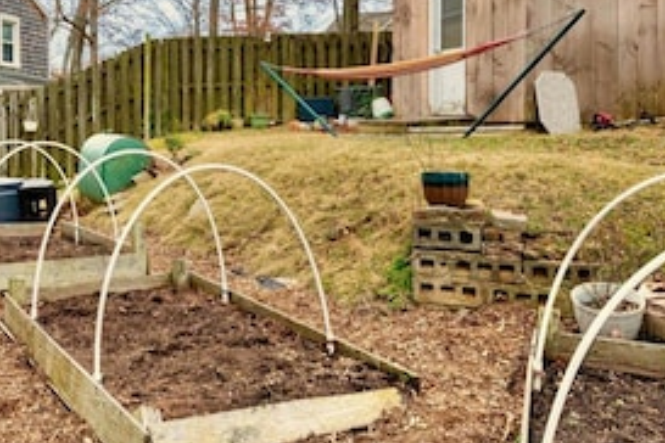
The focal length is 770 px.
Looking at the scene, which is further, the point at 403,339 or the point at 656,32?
the point at 656,32

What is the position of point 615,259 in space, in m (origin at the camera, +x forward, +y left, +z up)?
(4.82, -1.56, -0.19)

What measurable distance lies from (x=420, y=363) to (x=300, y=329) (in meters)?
0.61

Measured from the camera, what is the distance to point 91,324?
4324 mm

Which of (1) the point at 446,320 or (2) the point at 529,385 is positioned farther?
(1) the point at 446,320

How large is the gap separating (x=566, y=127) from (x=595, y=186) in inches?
133

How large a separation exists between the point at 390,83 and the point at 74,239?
22.2ft

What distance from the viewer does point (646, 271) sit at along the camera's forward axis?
7.78ft

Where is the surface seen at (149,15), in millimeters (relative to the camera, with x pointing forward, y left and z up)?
(22692, 5615, 6327)

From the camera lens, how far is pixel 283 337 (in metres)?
4.19

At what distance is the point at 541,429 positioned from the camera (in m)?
3.20

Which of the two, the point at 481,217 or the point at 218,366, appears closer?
the point at 218,366

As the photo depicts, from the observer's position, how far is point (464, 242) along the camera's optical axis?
5014 millimetres

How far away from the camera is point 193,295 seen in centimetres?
500

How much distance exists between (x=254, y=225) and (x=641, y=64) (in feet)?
18.7

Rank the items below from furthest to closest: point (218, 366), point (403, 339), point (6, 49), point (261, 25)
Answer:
1. point (261, 25)
2. point (6, 49)
3. point (403, 339)
4. point (218, 366)

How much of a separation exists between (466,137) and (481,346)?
15.2ft

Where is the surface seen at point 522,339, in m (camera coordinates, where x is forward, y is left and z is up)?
(4.41, -0.96, -0.61)

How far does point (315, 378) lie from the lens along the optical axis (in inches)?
140

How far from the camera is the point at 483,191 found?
5974mm

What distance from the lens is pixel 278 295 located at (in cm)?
527

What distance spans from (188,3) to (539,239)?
68.8ft

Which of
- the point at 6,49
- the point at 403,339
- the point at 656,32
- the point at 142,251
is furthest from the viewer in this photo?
the point at 6,49
